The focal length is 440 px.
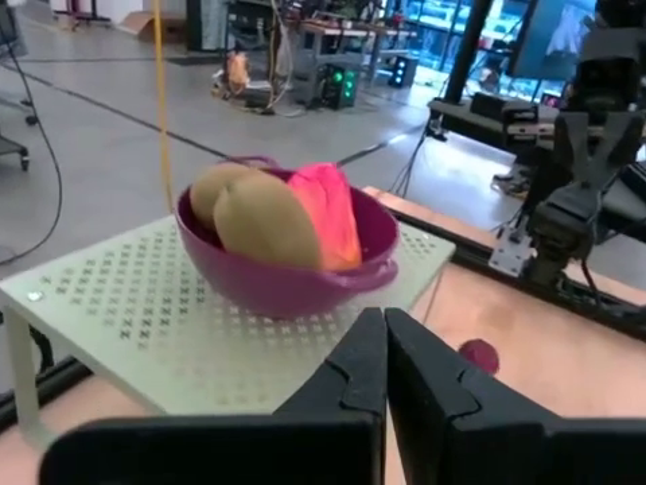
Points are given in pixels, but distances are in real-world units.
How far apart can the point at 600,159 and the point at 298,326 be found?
0.317 m

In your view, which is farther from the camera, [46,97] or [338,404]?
[46,97]

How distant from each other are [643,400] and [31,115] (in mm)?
3829

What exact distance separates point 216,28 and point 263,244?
5728mm

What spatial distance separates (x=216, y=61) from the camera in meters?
5.572

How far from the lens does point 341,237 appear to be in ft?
0.913

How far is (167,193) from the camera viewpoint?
102.31 inches

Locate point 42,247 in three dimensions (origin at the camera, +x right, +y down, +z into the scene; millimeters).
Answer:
(-1231, 21, 1947)

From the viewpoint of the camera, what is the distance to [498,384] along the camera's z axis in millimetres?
66

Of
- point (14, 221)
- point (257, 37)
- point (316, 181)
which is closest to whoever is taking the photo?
point (316, 181)

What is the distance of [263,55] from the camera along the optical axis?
496.4cm

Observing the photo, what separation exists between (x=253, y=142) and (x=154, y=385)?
3.489m

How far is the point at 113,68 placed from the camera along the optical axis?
4.814 m

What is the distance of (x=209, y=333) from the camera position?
285 millimetres

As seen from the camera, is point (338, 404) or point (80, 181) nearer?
point (338, 404)

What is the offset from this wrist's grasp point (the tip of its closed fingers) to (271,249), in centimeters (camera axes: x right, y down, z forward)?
(-4.3, -1.6, 13.3)

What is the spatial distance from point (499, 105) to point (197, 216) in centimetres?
106.3

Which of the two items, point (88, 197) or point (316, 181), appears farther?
point (88, 197)

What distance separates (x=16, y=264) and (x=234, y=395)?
1.984 m

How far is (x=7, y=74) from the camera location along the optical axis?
12.398 ft

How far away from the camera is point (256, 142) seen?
359.4 cm

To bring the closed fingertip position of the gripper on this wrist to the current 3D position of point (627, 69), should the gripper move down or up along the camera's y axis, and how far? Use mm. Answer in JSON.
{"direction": "up", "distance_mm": 179}

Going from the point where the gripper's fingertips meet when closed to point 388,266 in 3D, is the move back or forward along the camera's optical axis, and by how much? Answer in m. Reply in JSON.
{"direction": "forward", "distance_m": 0.145}

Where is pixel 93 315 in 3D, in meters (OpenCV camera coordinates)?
(-0.146, 0.047, 0.281)

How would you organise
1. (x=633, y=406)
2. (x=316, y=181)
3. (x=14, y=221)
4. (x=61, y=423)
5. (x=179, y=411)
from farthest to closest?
(x=14, y=221), (x=633, y=406), (x=61, y=423), (x=316, y=181), (x=179, y=411)

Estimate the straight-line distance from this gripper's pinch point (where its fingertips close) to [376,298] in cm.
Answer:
24.5

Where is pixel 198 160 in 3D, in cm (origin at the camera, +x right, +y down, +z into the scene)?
(-88.4, -58.0, 314.2)
